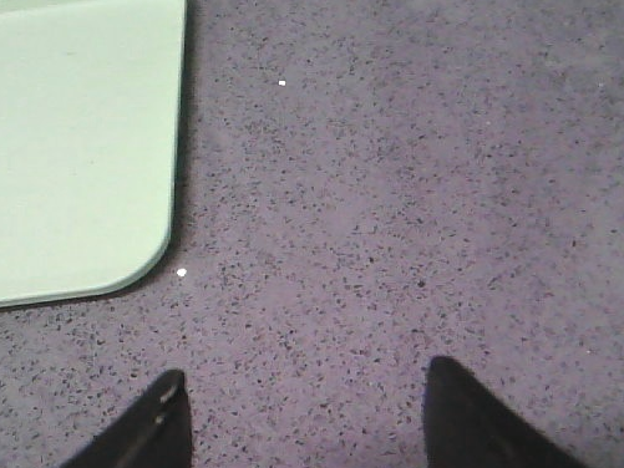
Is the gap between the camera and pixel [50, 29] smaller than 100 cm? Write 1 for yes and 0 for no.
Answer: 1
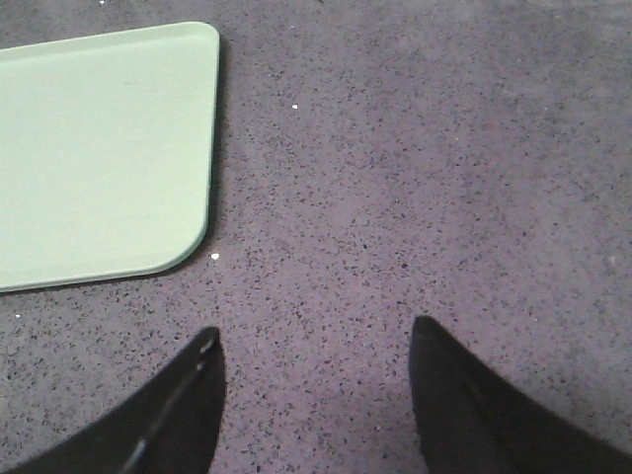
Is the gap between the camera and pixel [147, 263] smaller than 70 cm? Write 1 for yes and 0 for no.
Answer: 1
